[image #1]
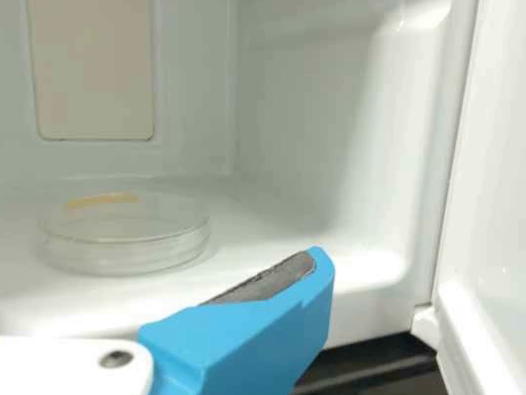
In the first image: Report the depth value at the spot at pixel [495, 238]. I'd estimate 215 mm.
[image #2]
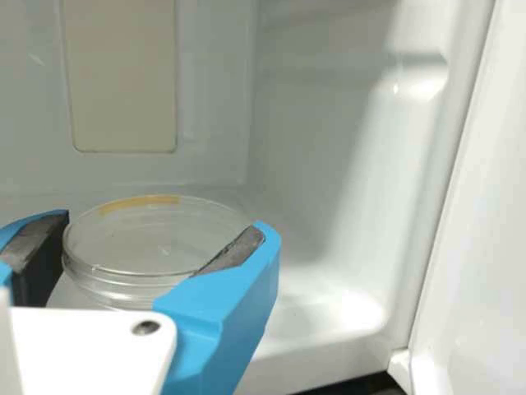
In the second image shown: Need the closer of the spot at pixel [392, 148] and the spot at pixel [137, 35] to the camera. It looks like the spot at pixel [392, 148] is nearer.
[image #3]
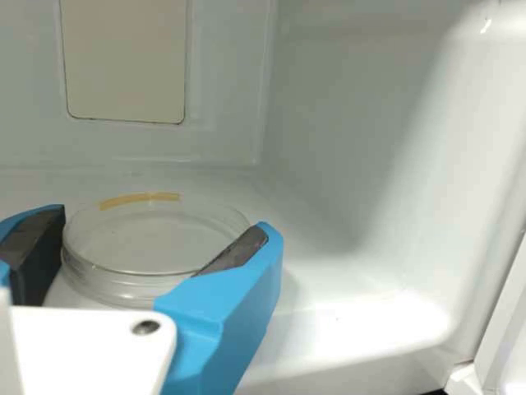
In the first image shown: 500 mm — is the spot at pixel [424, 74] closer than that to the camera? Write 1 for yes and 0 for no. 1
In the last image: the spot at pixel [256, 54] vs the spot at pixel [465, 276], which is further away The spot at pixel [256, 54].
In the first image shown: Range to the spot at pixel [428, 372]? About 234 mm from the camera.
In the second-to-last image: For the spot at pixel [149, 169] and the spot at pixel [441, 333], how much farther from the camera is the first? Close to 183 mm.
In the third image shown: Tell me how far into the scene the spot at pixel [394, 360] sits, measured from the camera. About 153 mm from the camera.
